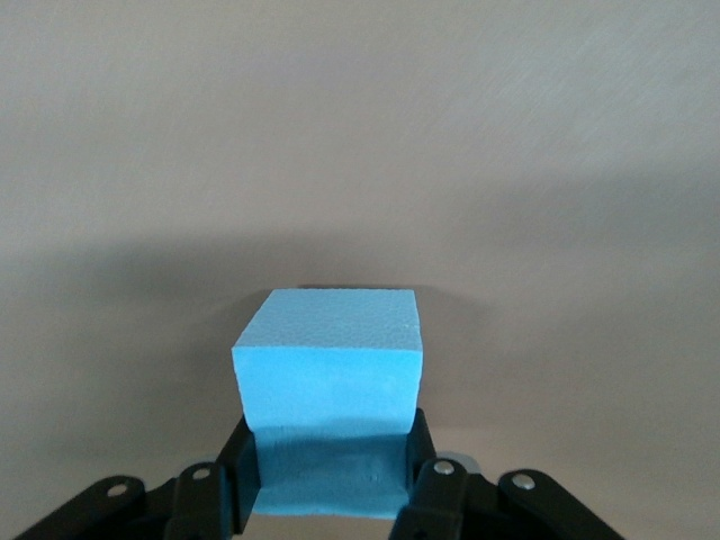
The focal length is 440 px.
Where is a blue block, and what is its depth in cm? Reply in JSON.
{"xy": [329, 359], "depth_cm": 12.2}
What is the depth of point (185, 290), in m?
0.207
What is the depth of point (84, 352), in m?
0.213
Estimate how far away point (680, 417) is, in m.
0.208
